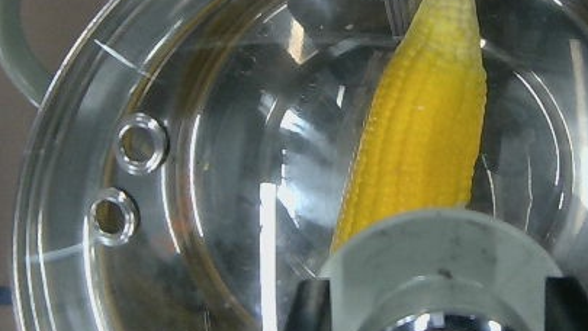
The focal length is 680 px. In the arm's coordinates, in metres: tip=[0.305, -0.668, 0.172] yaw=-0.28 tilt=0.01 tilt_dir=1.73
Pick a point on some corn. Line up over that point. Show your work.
Corn: at (420, 140)
Where the gripper would land: (435, 314)
Offset right in the image ≈ 0.001 m
Offset up in the image ≈ 0.025 m
Image right, in the arm's axes = (cos(yaw), sin(yaw)) = (cos(-0.28), sin(-0.28)) = (0.961, -0.276)
Image up, in the arm's axes = (-sin(yaw), cos(yaw)) = (0.276, 0.961)
Move = offset right * image right + offset up * image up = 0.001 * (0.961, -0.276) + 0.025 * (0.276, 0.961) = (0.008, 0.024) m
New position = tip + move = (0.305, -0.668) + (0.008, 0.024) = (0.313, -0.644) m
Length of the move = sqrt(0.008^2 + 0.024^2) = 0.025 m
Lined up to begin with (within 0.02 m)? 0.025 >= 0.02, so no
